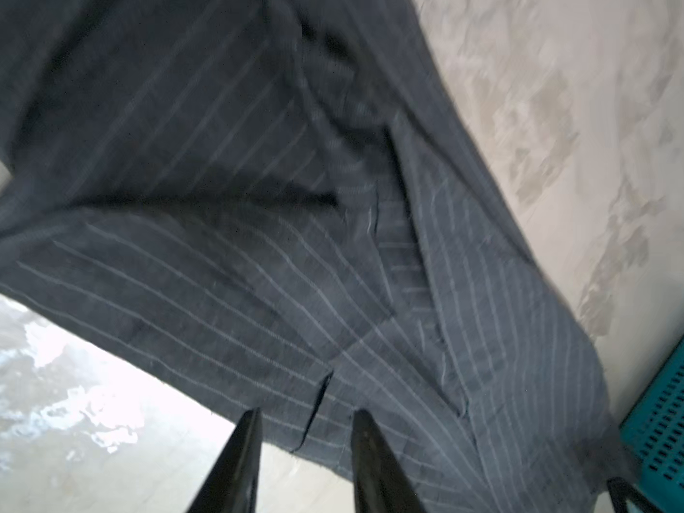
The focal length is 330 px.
Q: Order pixel (24, 281) and pixel (195, 443) by distance to the camera: which is closest? Answer in a sentence.
A: Between pixel (24, 281) and pixel (195, 443), the one closer to the camera is pixel (24, 281).
Q: Of the two, pixel (349, 252) and pixel (164, 99), which one is farther back? Answer in a sentence.
A: Of pixel (349, 252) and pixel (164, 99), the more remote from the camera is pixel (349, 252).
Q: For pixel (211, 137) and pixel (598, 3), which is farther from the camera? Answer in a sentence.
A: Between pixel (211, 137) and pixel (598, 3), the one lying at greater depth is pixel (598, 3).
Q: What's the distance to pixel (98, 25) from the camera position in centimeters? Answer in a sentence.
A: Pixel (98, 25) is at a depth of 11.0 centimeters.
